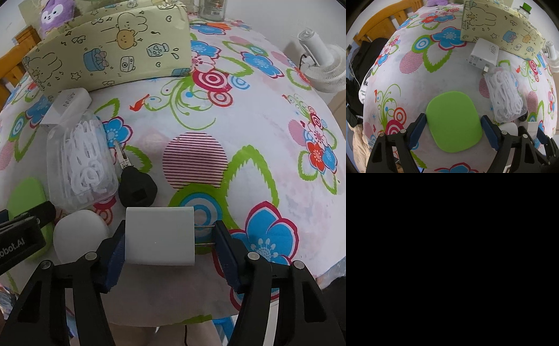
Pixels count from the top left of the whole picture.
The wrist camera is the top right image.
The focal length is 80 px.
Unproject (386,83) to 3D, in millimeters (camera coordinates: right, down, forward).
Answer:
(-141, -21, 129)

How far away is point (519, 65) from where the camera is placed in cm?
14.2

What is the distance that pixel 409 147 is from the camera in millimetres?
56

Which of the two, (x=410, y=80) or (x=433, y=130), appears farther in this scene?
(x=410, y=80)

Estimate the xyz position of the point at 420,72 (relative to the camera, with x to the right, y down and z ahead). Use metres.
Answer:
(-0.059, -0.037, 0.134)

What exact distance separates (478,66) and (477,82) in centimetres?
3.0

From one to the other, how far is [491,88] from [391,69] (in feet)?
0.668

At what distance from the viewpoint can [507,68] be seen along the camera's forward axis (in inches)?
5.43

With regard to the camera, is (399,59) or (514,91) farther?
(399,59)

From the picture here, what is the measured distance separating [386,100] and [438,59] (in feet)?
0.433

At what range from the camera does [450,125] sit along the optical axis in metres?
0.106

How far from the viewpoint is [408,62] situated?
139 millimetres

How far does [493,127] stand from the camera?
0.259 ft

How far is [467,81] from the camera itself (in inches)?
5.13

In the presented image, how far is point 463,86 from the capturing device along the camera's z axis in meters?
0.128

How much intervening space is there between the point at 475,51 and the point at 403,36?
0.213 metres

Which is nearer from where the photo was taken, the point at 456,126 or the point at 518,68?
the point at 456,126
